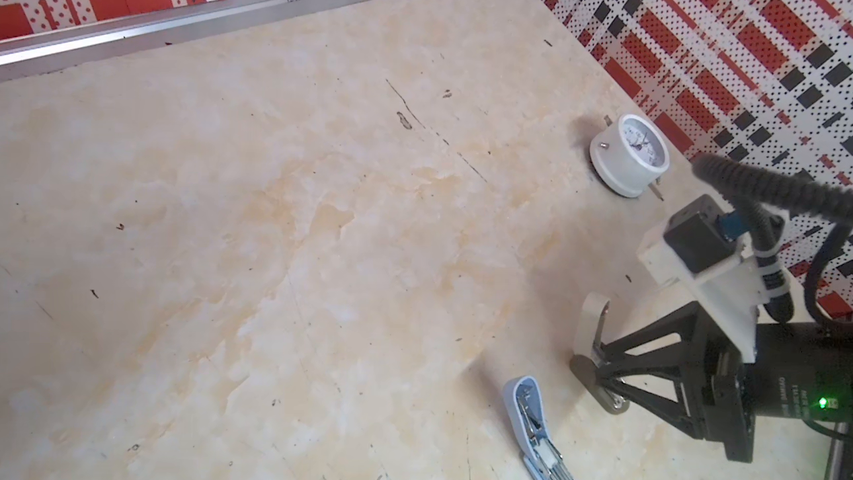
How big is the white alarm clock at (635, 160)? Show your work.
Physical size ≈ 8.0 cm
Edge pixels: (606, 127), (653, 181)
Size in the image = √((653 − 606)² + (181 − 127)²) = 72 px
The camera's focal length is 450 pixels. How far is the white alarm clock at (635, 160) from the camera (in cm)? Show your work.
Depth = focal length × physical size / size in the image = 450 × 8.0 / 72 = 50.0 cm
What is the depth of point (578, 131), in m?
0.566
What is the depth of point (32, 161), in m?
0.298
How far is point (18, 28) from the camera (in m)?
0.354
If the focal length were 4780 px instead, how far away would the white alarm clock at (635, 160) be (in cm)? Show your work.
Depth = focal length × physical size / size in the image = 4780 × 8.0 / 72 = 531.1 cm
